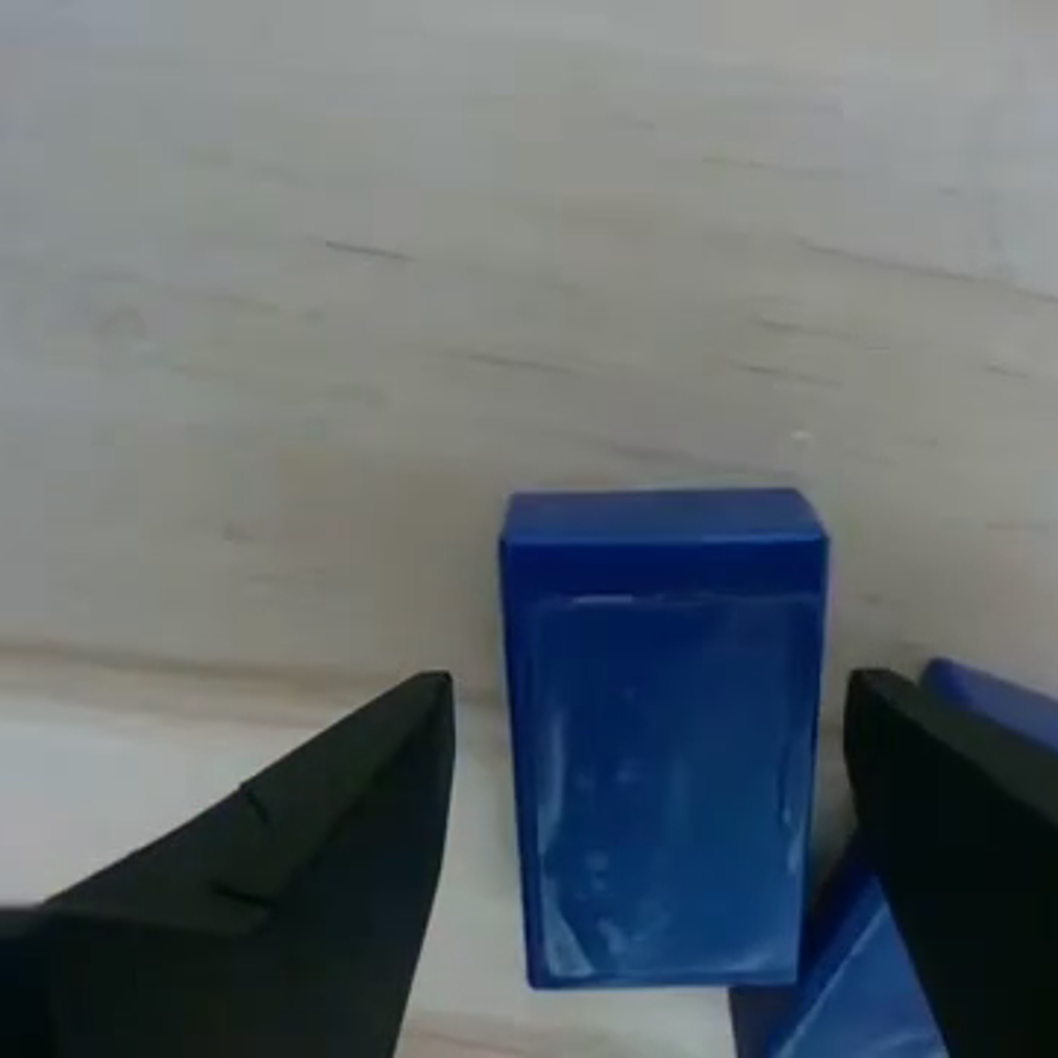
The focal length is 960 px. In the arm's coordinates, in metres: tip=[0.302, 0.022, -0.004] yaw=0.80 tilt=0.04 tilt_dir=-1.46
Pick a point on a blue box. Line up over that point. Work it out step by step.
Blue box: at (662, 583)
Spot straight below the gripper: (657, 703)
Error right in the image ≈ 0.000 m
Error up in the image ≈ 0.018 m
Image right, in the arm's axes = (cos(yaw), sin(yaw)) = (cos(0.80), sin(0.80)) = (0.697, 0.717)
Image up, in the arm's axes = (-sin(yaw), cos(yaw)) = (-0.717, 0.697)
Move = error right · image right + error up · image up = 0.000 · (0.697, 0.717) + 0.018 · (-0.717, 0.697) = (-0.013, 0.013) m
New position = tip + move = (0.302, 0.022) + (-0.013, 0.013) = (0.289, 0.035) m
Distance to move = √((-0.013)² + 0.013²) = 0.018 m
Already lined up (within 0.02 m)? 0.018 < 0.02, so yes
